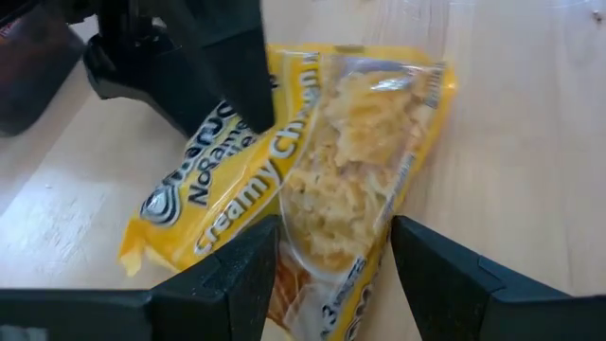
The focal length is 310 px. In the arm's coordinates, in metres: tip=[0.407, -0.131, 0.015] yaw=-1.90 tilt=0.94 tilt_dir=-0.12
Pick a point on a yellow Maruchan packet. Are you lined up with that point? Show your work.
Yellow Maruchan packet: pixel (325, 171)
Spot straight below the gripper: (334, 227)
Offset right in the image ≈ 0.000 m
Offset up in the image ≈ 0.017 m
Image right, in the arm's axes = (cos(yaw), sin(yaw)) = (cos(-1.90), sin(-1.90)) = (-0.323, -0.946)
Image up, in the arm's axes = (-sin(yaw), cos(yaw)) = (0.946, -0.323)
Move = offset right × image right + offset up × image up = 0.000 × (-0.323, -0.946) + 0.017 × (0.946, -0.323) = (0.016, -0.005) m
Goal = tip + move = (0.407, -0.131) + (0.016, -0.005) = (0.423, -0.136) m
Length of the move = √(0.016² + (-0.005)²) = 0.017 m
Lined up (within 0.02 m)? 0.017 < 0.02, so yes
